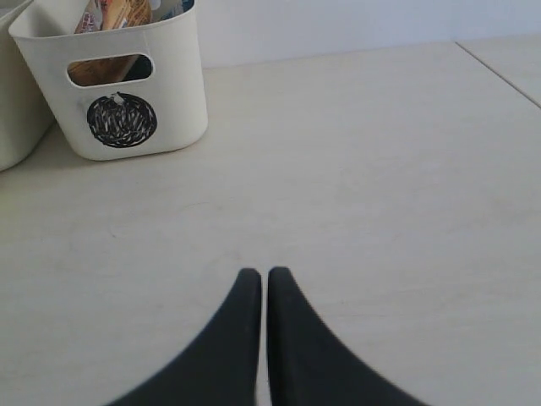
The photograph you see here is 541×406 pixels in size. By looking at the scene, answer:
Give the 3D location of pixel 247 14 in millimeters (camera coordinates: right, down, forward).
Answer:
(-32, -249, 611)

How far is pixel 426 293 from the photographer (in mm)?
305

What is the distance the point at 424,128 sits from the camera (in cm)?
47.8

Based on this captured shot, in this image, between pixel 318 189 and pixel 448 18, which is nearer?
pixel 318 189

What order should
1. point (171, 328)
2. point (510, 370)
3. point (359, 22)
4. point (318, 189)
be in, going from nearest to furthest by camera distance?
point (510, 370) < point (171, 328) < point (318, 189) < point (359, 22)

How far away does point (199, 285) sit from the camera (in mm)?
324

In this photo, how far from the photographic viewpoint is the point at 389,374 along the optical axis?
261 mm

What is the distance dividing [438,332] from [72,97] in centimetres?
37.8

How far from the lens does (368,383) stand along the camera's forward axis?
0.217 ft

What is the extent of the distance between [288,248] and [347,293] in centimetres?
6.3

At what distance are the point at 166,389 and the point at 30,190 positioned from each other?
0.441 meters

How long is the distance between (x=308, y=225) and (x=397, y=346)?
12.7 centimetres

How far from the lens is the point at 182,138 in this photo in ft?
1.526

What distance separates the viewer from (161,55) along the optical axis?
1.299 feet

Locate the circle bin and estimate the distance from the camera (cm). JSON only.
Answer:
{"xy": [177, 94], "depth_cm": 43.0}

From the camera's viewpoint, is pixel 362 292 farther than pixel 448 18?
No

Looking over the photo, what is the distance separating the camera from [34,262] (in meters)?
0.356

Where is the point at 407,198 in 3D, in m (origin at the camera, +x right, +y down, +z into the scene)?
(0.129, 0.012, 0.387)
